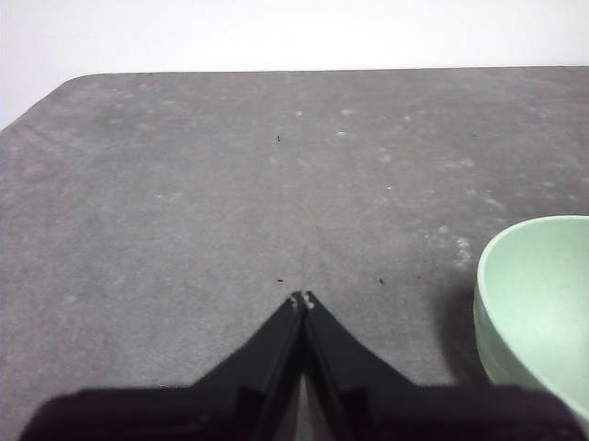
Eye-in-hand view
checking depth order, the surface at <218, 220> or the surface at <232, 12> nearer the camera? The surface at <218, 220>.
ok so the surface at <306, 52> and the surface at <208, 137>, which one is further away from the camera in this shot The surface at <306, 52>.
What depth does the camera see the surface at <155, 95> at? 64.7 centimeters.
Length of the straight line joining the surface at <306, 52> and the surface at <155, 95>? 26.4 centimeters.
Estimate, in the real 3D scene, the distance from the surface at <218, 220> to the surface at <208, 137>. 17.9 centimeters.
